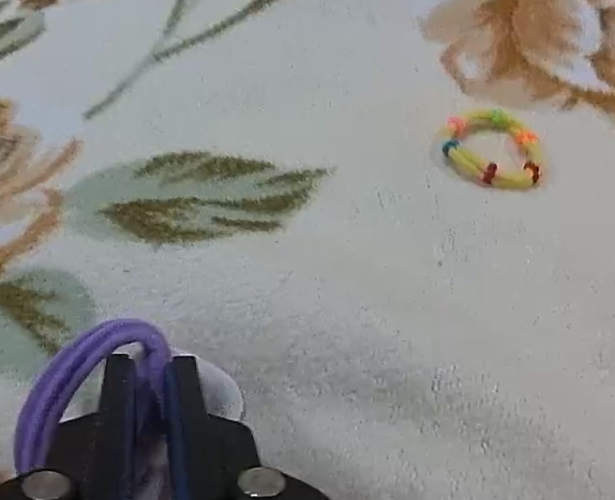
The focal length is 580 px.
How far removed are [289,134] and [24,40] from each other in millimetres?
140

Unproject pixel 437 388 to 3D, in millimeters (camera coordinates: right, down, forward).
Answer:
(30, 30, 124)

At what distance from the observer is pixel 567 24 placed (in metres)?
0.184

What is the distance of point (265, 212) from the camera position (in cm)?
15.7

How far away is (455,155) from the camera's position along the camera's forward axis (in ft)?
0.516

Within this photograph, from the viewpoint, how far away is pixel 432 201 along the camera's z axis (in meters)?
0.151

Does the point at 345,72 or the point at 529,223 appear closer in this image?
the point at 529,223

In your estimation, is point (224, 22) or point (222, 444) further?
point (224, 22)

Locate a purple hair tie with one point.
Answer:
[75,367]

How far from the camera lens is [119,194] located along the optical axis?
16.5cm

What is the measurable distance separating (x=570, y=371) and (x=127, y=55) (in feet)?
0.600

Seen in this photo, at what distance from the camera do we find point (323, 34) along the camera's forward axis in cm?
19.6

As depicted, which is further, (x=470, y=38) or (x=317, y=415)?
(x=470, y=38)

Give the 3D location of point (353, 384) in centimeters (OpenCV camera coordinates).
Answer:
(1.1, 3.0, 12.7)

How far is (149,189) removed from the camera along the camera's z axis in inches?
6.49

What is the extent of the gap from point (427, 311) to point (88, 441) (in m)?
0.081

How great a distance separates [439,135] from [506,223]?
35mm

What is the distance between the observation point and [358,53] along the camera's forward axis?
0.616 feet
